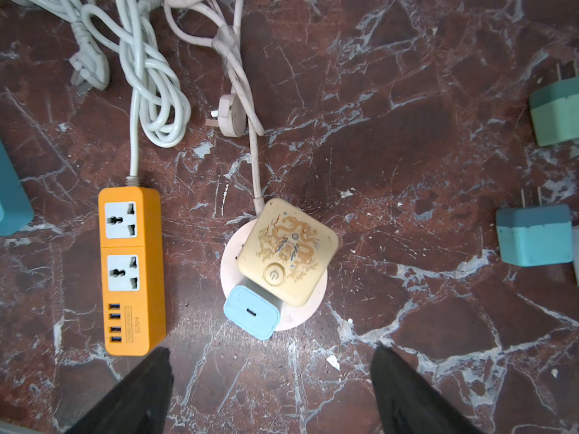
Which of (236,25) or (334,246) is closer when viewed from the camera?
(334,246)

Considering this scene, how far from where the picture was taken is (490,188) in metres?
0.246

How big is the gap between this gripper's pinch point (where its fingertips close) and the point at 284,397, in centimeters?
20.5

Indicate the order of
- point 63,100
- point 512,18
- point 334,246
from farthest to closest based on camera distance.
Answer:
1. point 63,100
2. point 512,18
3. point 334,246

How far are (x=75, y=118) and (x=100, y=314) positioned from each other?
0.704 ft

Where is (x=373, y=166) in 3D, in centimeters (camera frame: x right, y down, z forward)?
(8.2, -4.7, 25.1)

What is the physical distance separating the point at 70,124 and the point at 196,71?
0.161 m

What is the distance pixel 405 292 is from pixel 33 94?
46.8 centimetres

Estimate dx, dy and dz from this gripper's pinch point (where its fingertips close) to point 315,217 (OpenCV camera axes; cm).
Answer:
(3.2, -5.1, 15.9)

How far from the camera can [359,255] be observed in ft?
0.827

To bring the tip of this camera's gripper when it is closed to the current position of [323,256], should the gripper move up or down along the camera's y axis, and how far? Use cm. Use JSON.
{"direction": "up", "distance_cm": 2.7}

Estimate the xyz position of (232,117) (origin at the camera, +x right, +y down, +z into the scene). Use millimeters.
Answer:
(-54, -86, 224)

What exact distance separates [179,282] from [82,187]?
15.6cm

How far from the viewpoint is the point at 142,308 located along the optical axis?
23.2cm

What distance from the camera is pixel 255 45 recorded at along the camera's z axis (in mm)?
256

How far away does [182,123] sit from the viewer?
223 mm

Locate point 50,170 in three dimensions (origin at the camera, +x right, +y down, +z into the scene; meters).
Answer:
(-0.284, -0.052, 0.268)

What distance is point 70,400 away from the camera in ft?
0.880

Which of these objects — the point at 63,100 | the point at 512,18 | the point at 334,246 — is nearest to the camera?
the point at 334,246

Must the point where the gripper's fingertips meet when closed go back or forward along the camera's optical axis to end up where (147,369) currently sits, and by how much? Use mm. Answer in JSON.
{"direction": "back", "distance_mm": 18}

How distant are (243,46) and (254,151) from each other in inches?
4.30

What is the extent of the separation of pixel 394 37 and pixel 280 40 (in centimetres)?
11.2

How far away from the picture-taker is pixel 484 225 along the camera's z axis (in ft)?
0.809

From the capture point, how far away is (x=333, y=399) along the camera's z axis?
254 millimetres

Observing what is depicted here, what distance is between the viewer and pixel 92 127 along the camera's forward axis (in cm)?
26.5

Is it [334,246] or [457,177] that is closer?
[334,246]
